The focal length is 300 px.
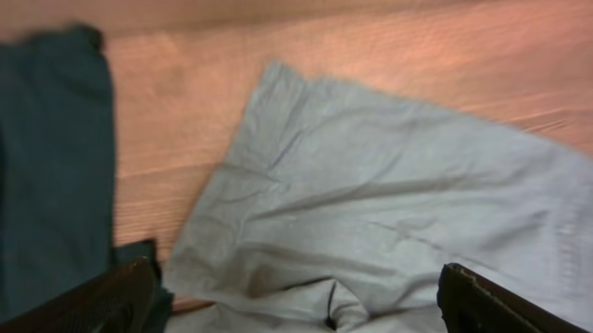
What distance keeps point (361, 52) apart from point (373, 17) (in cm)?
4.9

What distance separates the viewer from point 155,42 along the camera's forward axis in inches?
14.03

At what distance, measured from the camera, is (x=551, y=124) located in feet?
1.211

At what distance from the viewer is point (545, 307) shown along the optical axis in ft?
1.135

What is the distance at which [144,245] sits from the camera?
12.91 inches

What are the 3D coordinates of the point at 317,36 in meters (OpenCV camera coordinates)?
(0.024, -0.160, 0.366)

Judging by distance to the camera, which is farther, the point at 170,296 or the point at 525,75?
the point at 525,75

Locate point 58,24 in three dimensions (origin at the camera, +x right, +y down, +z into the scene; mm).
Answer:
(-263, -158, 327)

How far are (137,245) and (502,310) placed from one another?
347 millimetres

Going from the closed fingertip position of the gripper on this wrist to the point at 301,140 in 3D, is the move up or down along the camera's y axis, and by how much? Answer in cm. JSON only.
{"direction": "up", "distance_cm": 6.6}

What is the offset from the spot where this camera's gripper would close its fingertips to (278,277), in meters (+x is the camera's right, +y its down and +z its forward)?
(-0.021, 0.089, 0.241)

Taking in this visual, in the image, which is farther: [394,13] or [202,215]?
[394,13]

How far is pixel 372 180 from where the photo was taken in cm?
35.2

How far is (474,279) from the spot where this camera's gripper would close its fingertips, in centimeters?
5.1

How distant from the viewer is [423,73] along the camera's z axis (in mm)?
368

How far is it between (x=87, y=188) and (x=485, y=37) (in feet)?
1.661

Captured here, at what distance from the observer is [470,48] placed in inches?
14.72

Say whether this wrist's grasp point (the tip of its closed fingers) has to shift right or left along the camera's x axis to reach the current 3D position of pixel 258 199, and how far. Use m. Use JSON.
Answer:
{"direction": "left", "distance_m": 0.044}

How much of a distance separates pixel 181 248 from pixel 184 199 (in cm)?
5.5

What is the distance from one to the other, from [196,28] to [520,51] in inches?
15.89

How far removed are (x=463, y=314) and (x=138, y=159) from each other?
34.9cm

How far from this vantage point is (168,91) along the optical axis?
1.153ft

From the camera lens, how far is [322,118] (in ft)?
1.171

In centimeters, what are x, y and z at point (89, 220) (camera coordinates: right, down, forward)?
(-22.5, 5.7, 32.1)
